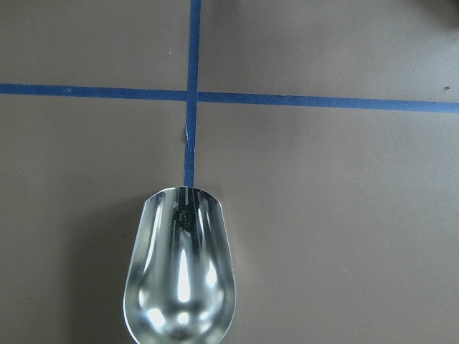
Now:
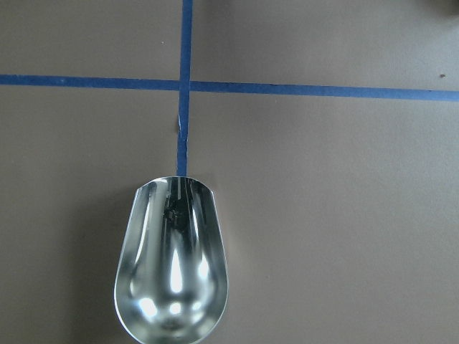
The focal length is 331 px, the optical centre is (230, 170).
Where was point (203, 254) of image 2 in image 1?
[211, 265]
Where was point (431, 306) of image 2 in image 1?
[433, 314]
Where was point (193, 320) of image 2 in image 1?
[201, 330]
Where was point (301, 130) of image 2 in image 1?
[307, 140]
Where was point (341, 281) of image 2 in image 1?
[345, 290]
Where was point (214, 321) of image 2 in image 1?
[222, 331]
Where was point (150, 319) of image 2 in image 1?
[159, 330]
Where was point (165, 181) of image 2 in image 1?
[172, 192]
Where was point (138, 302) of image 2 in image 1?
[146, 313]
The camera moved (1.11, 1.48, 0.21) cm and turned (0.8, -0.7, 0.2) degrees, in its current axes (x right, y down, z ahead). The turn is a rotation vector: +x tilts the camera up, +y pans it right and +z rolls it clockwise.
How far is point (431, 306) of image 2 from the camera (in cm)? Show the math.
Match in image 1: (433, 314)
Lens distortion: small
With the camera's turn undone = (433, 314) rotated by (-0.8, 0.7, -0.2) degrees = (440, 320)
Parallax in y = 320 - 306 = 14 px
Pixels from centre = 320 - 170 = 150 px
Depth = (focal length × move down - pixels from centre × move ahead) / parallax = (331 × 1.48 - 150 × 0.21) / 14 = (489.88 - 31.5) / 14 = 458.38 / 14 = 32.7 cm
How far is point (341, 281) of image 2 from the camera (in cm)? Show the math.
Match in image 1: (345, 290)
Lens distortion: small
With the camera's turn undone = (345, 290) rotated by (-0.8, 0.7, -0.2) degrees = (351, 295)
Parallax in y = 295 - 281 = 14 px
Pixels from centre = 295 - 170 = 125 px
Depth = (focal length × move down - pixels from centre × move ahead) / parallax = (331 × 1.48 - 125 × 0.21) / 14 = (489.88 - 26.25) / 14 = 463.63 / 14 = 33.1 cm
